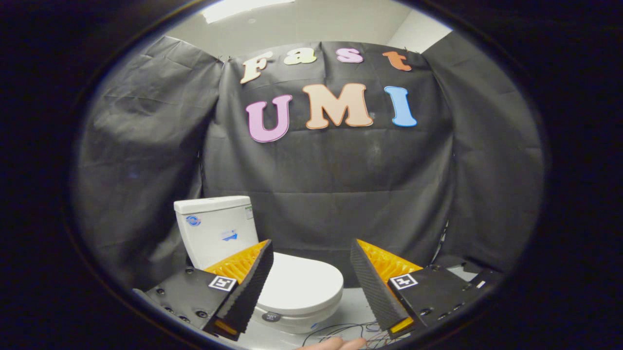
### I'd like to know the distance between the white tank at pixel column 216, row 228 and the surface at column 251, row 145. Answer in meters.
0.564 m.

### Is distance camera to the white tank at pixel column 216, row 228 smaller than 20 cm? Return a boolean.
False

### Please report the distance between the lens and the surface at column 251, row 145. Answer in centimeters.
84.5 cm.

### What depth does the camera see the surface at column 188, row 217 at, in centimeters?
39.8 cm.

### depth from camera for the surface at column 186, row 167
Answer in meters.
0.701 m.

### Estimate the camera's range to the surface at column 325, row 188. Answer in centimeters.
80.2 cm.

